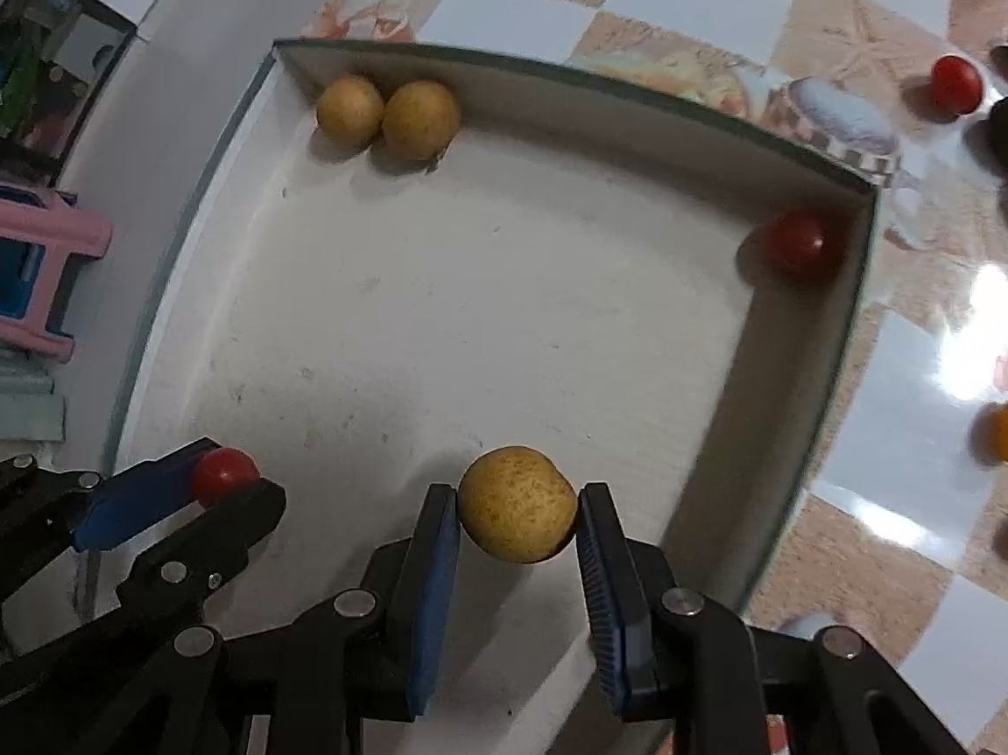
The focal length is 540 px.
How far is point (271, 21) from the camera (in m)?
0.96
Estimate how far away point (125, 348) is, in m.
0.97
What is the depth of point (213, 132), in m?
0.96
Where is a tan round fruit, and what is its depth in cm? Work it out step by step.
Pixel: (516, 505)
Edges: (477, 459), (555, 552)
Apparent size = √((555 - 477)² + (552 - 459)²) = 121 px
True size ≈ 2.7 cm
Depth = focal length × true size / apparent size = 540 × 2.7 / 121 = 12.0 cm
